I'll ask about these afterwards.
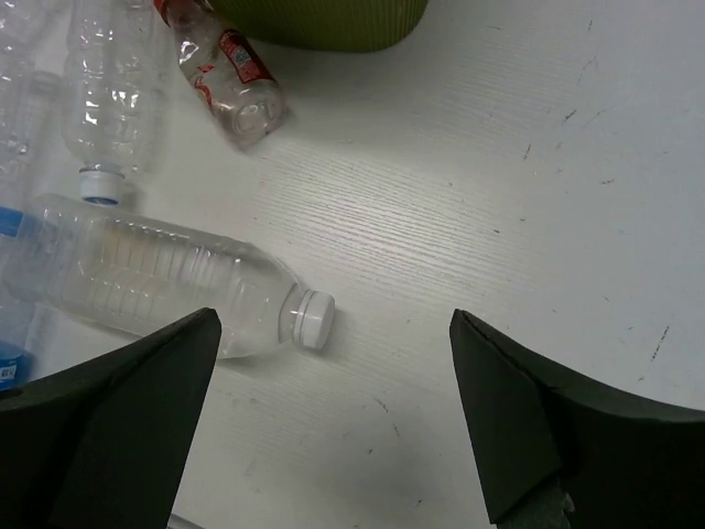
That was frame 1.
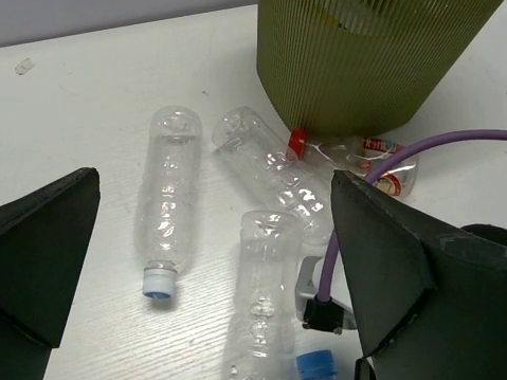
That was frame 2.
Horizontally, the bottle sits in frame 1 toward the left.
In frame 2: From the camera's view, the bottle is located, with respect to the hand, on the left.
